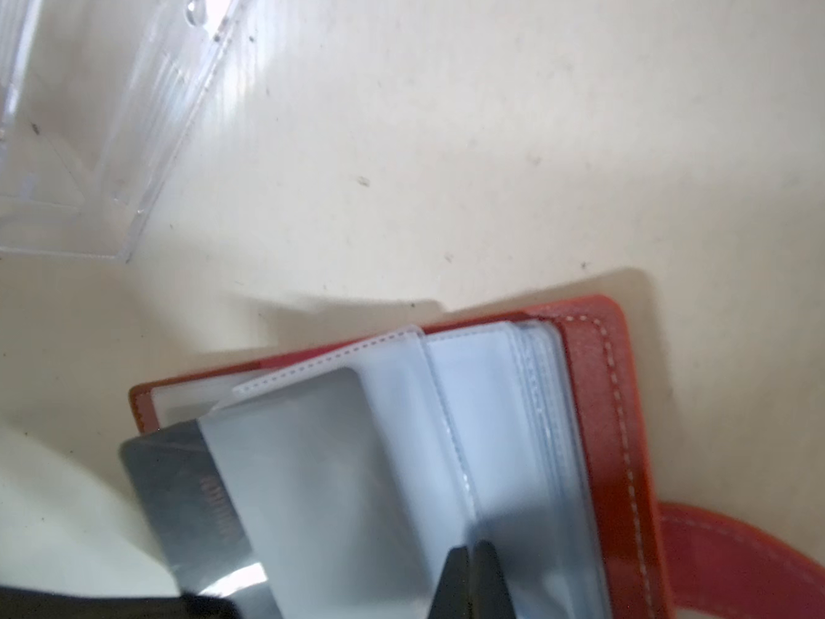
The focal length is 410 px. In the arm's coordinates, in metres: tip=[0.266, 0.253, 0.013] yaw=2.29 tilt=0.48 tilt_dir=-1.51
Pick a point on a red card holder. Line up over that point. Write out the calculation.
Red card holder: pixel (683, 555)
Spot straight below the gripper: (476, 555)
Gap right in the image ≈ 0.044 m
Gap up in the image ≈ 0.014 m
Image right, in the arm's axes = (cos(yaw), sin(yaw)) = (cos(2.29), sin(2.29)) = (-0.659, 0.752)
Image up, in the arm's axes = (-sin(yaw), cos(yaw)) = (-0.752, -0.659)
Move = gap right × image right + gap up × image up = 0.044 × (-0.659, 0.752) + 0.014 × (-0.752, -0.659) = (-0.040, 0.024) m
Target = tip + move = (0.266, 0.253) + (-0.040, 0.024) = (0.226, 0.277) m
Distance to move = √((-0.040)² + 0.024²) = 0.047 m
Lined up before the move (within 0.02 m)? 0.047 ≥ 0.02, so no
